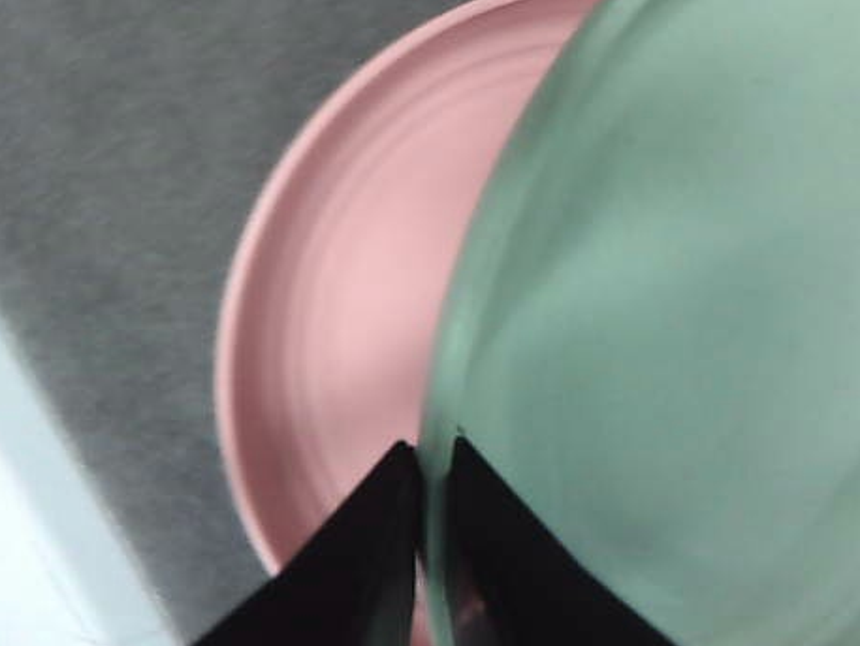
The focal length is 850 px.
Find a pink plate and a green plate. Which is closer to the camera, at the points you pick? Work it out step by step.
Pink plate: pixel (350, 242), depth ≈ 23.4 cm
Green plate: pixel (727, 339), depth ≈ 14.6 cm
Comparison: 14.6 < 23.4
Answer: green plate
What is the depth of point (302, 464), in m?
0.236
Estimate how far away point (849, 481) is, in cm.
18.0
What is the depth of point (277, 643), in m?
0.073
